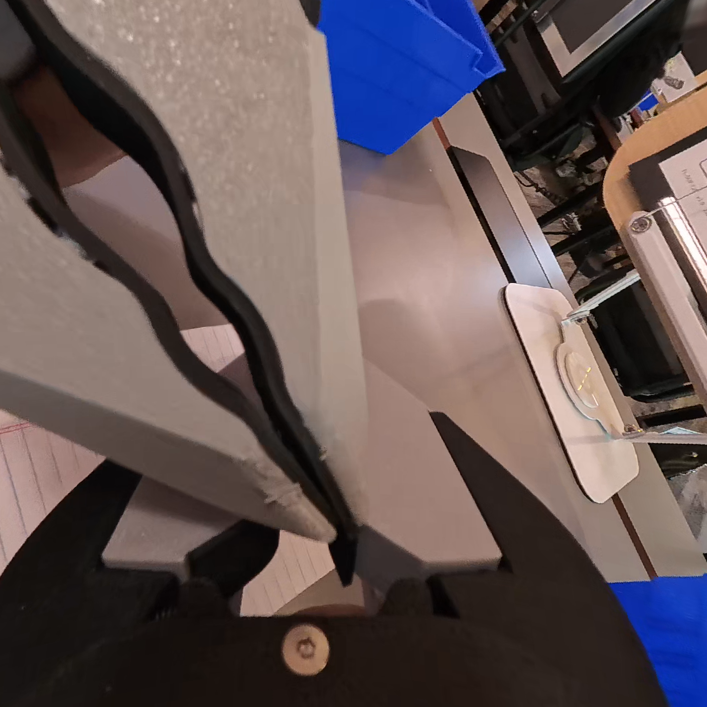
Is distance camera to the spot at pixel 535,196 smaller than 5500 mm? yes
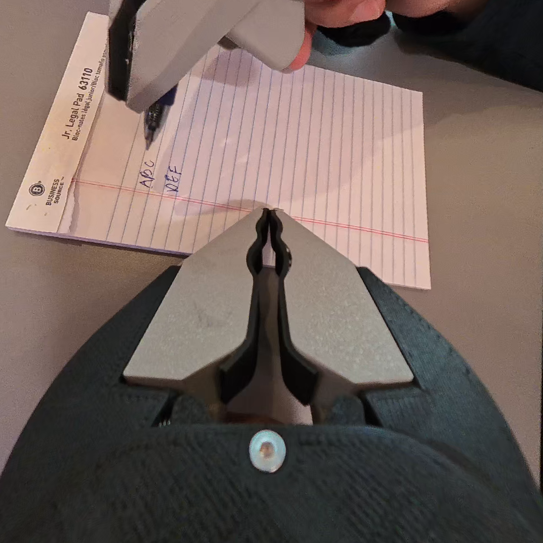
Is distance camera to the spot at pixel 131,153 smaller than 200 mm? yes
